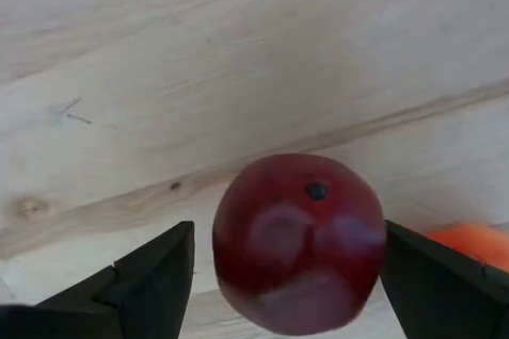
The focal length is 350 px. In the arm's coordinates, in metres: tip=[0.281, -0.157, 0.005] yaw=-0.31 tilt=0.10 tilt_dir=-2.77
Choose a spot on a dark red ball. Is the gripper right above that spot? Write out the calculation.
Dark red ball: at (298, 242)
Going straight down, the gripper lands at: (282, 232)
Offset right in the image ≈ 0.003 m
Offset up in the image ≈ 0.018 m, after correcting for the viewing angle (in raw pixels, the point is below the landing spot)
Image right, in the arm's axes = (cos(yaw), sin(yaw)) = (cos(-0.31), sin(-0.31)) = (0.952, -0.305)
Image up, in the arm's axes = (-sin(yaw), cos(yaw)) = (0.305, 0.952)
Move = offset right * image right + offset up * image up = 0.003 * (0.952, -0.305) + 0.018 * (0.305, 0.952) = (0.008, 0.016) m
New position = tip + move = (0.281, -0.157) + (0.008, 0.016) = (0.289, -0.141) m
Distance to move = sqrt(0.008^2 + 0.016^2) = 0.018 m
Lined up (within 0.02 m)? 0.018 < 0.02, so yes
